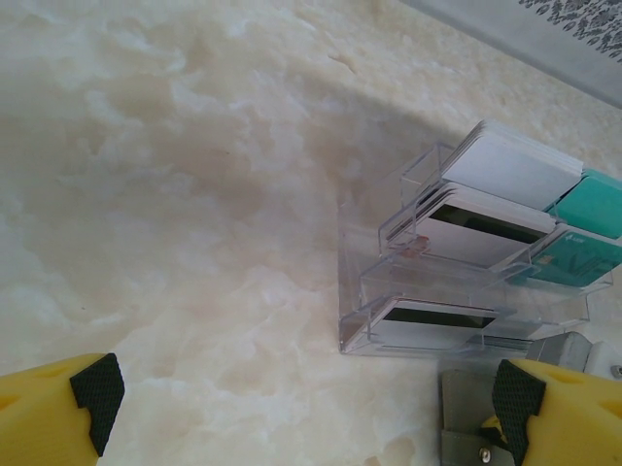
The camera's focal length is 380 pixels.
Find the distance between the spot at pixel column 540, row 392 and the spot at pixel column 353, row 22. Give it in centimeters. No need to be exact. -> 36 centimeters
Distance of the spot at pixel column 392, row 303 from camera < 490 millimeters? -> Yep
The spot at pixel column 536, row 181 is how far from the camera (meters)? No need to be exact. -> 0.21 meters
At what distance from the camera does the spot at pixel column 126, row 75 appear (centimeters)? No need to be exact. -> 23 centimeters
